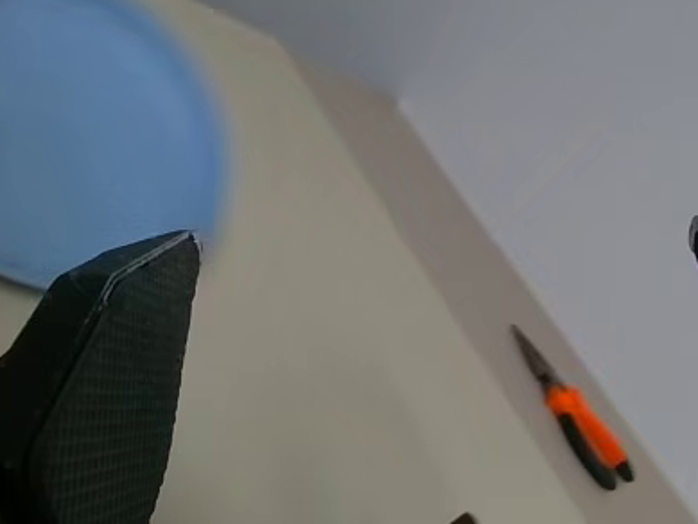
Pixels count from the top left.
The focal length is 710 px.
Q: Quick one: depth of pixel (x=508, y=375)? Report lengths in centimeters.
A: 57.1
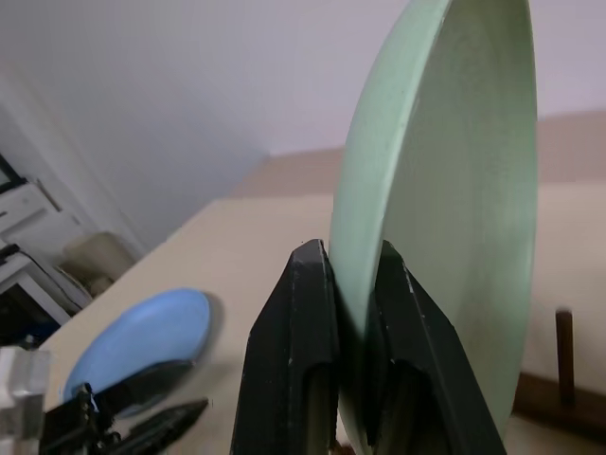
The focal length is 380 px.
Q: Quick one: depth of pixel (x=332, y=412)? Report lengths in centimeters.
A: 6.1
